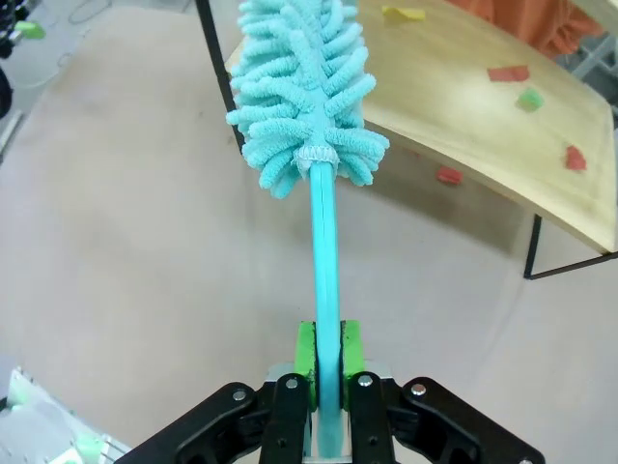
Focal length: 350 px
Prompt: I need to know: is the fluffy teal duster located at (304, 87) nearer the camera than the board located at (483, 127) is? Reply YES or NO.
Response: YES

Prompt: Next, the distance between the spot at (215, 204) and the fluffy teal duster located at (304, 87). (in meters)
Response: 0.294 m

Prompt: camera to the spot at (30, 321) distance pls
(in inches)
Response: 14.2 in

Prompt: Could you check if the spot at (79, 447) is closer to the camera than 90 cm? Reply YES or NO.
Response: YES

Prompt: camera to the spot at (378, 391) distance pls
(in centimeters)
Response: 9.6 cm

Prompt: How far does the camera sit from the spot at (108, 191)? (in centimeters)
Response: 40.1 cm

